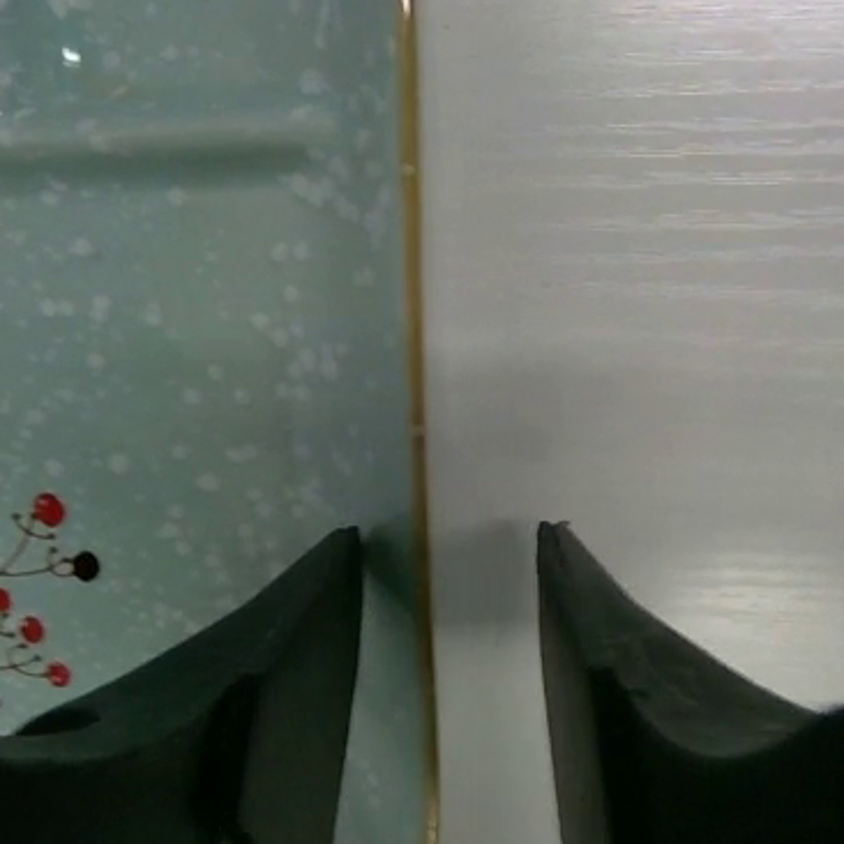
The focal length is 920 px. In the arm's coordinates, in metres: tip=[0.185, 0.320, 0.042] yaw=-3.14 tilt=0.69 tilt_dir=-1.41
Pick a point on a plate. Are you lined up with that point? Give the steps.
Plate: at (65, 220)
Going straight down, the gripper lands at: (457, 535)
Error right in the image ≈ -0.063 m
Error up in the image ≈ 0.053 m
Image right, in the arm's axes = (cos(yaw), sin(yaw)) = (cos(-3.14), sin(-3.14)) = (-1.000, -0.002)
Image up, in the arm's axes = (-sin(yaw), cos(yaw)) = (0.002, -1.000)
Move = error right × image right + error up × image up = -0.063 × (-1.000, -0.002) + 0.053 × (0.002, -1.000) = (0.063, -0.053) m
Target = tip + move = (0.185, 0.320) + (0.063, -0.053) = (0.248, 0.267) m
Distance to move = √(0.063² + (-0.053)²) = 0.082 m
Lined up (within 0.02 m)? 0.082 ≥ 0.02, so no
